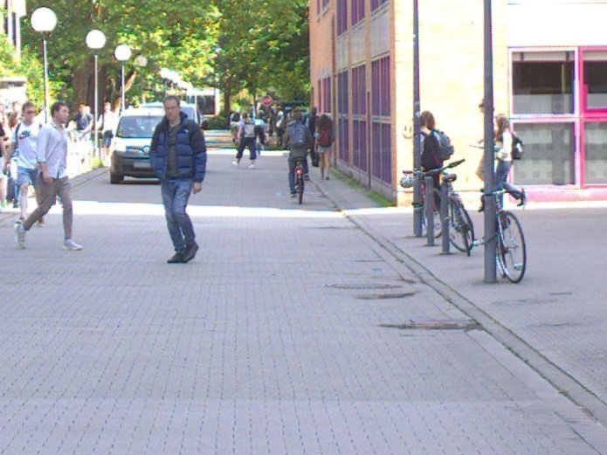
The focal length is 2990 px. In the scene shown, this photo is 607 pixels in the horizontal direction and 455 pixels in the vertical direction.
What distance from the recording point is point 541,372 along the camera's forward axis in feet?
60.2

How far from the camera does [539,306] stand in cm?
2412

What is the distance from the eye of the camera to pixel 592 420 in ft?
50.6

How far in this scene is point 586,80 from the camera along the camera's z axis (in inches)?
2483

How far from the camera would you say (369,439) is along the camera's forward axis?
14301mm

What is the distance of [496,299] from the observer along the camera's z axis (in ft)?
83.4

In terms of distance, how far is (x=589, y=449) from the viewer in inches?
553

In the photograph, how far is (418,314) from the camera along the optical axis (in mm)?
23845
